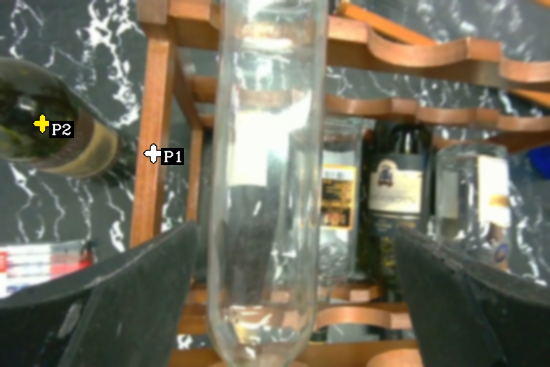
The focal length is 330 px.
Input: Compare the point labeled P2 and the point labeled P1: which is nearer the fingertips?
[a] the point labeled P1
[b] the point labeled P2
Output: [a]
